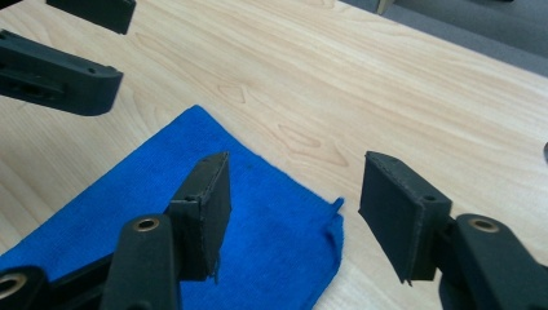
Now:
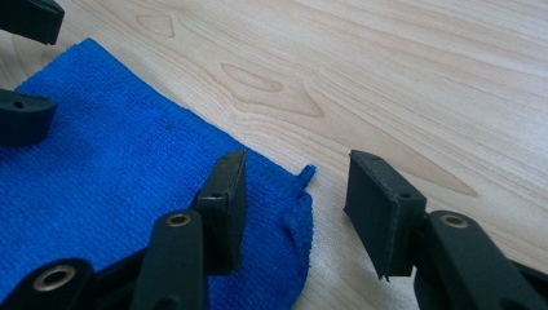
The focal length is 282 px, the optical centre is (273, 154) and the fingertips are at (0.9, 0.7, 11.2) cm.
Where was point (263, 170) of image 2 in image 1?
[311, 198]
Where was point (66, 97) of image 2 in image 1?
[186, 143]
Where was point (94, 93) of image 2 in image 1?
[202, 141]
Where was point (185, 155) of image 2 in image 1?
[261, 186]
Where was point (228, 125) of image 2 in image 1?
[285, 168]
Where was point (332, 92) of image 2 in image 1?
[354, 150]
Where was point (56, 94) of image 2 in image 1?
[180, 142]
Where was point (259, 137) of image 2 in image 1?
[305, 177]
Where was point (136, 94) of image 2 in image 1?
[227, 144]
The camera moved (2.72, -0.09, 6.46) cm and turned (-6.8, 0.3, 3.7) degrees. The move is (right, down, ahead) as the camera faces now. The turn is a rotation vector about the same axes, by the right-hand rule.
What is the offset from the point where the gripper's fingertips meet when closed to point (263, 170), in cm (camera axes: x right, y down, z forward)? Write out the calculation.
Same point in image 1: (311, 198)
Lens distortion: small
Corrected for the turn = (311, 198) rotated by (6.8, -0.3, -3.7) degrees = (311, 162)
Parallax in x = 311 - 263 = 48 px
Pixels from centre = 311 - 273 = 38 px
Depth = (focal length * move right - pixels from centre * move ahead) / parallax = (282 * 2.72 - 38 * 6.46) / 48 = (767.04 - 245.48) / 48 = 521.56 / 48 = 10.9 cm
Right of the camera = (x - centre x) * depth / focal length = (263 - 273) * 10.9 / 282 = -0.4 cm
Down from the camera = (y - centre y) * depth / focal length = (170 - 154) * 10.9 / 282 = 0.6 cm
Offset = (right, down, depth) - fingertips = (-0.4, 0.6, 10.9) - (0.9, 0.7, 11.2) = (-1.3, -0.1, -0.3) cm
If I closed now, would that point be between the fingertips? yes
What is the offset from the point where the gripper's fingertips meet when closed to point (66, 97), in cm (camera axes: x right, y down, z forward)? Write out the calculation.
Same point in image 1: (186, 143)
Lens distortion: small
Corrected for the turn = (186, 143) rotated by (6.8, -0.3, -3.7) degrees = (182, 115)
Parallax in x = 182 - 66 = 116 px
Pixels from centre = 182 - 273 = -91 px
Depth = (focal length * move right - pixels from centre * move ahead) / parallax = (282 * 2.72 - (-91) * 6.46) / 116 = (767.04 - (-587.86)) / 116 = 1354.9 / 116 = 11.7 cm
Right of the camera = (x - centre x) * depth / focal length = (66 - 273) * 11.7 / 282 = -8.6 cm
Down from the camera = (y - centre y) * depth / focal length = (97 - 154) * 11.7 / 282 = -2.4 cm
Offset = (right, down, depth) - fingertips = (-8.6, -2.4, 11.7) - (0.9, 0.7, 11.2) = (-9.5, -3.1, 0.5) cm
If I closed now, would that point be between the fingertips? no
